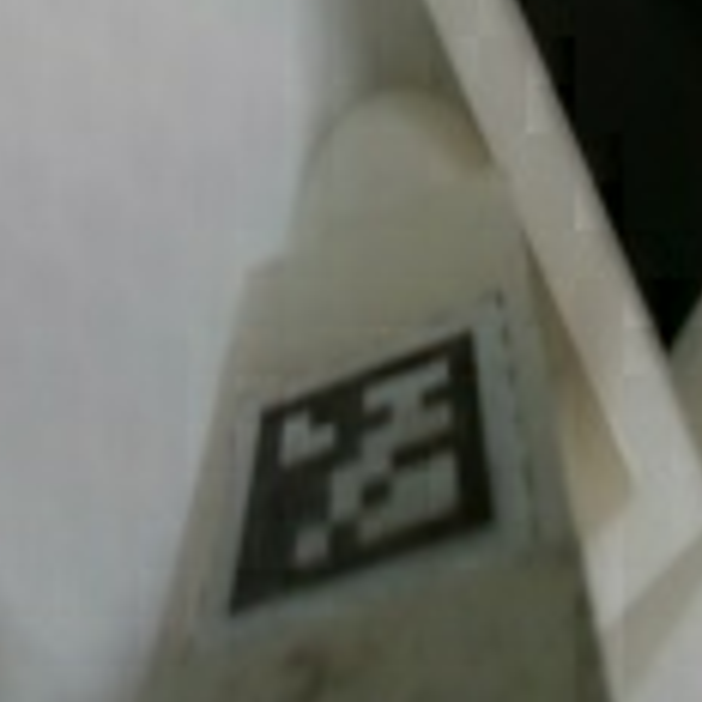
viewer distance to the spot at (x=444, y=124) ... 13.3 centimetres.
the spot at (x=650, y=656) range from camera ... 12.6 centimetres.
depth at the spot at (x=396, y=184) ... 13.5 centimetres.
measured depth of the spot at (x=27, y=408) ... 15.0 centimetres.
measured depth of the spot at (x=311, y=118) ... 13.7 centimetres.
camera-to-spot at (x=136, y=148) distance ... 13.9 centimetres.
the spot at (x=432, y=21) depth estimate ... 13.2 centimetres.
